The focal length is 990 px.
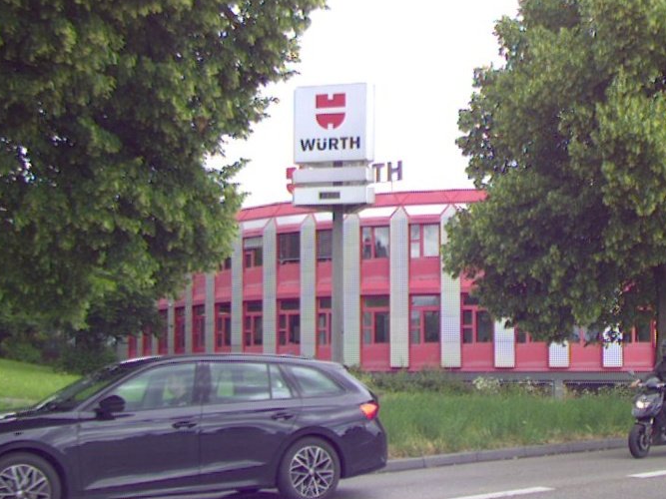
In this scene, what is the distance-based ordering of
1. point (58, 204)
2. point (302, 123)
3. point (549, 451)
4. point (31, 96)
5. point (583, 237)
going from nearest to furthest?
point (31, 96)
point (58, 204)
point (549, 451)
point (583, 237)
point (302, 123)

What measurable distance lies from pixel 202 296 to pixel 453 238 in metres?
27.9

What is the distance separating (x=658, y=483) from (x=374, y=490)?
3.00 meters

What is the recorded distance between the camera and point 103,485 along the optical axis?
27.8 feet

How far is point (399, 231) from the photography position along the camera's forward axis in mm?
40515

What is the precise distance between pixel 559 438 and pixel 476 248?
251 inches

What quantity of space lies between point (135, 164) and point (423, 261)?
28.6 meters

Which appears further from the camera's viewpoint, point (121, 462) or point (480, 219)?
point (480, 219)

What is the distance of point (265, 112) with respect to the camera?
12.6m

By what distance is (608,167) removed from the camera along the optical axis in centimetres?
1632

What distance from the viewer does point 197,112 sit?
11.6 metres

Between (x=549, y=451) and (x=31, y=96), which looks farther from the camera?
(x=549, y=451)

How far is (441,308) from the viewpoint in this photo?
130ft

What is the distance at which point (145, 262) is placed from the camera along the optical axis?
1234cm

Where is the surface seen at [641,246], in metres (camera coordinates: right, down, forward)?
(5.51, -0.06, 17.47)

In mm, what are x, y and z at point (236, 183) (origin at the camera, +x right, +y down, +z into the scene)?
(-1278, -836, 13417)

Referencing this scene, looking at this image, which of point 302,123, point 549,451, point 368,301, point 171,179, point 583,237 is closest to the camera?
point 171,179

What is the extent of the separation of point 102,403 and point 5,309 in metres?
6.67

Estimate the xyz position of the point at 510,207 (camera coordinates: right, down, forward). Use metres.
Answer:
(3.46, -0.78, 19.15)

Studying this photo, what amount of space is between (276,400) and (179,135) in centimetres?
422

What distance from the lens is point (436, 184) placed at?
40.6 metres

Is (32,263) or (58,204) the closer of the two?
(58,204)

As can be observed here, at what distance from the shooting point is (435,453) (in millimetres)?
13176
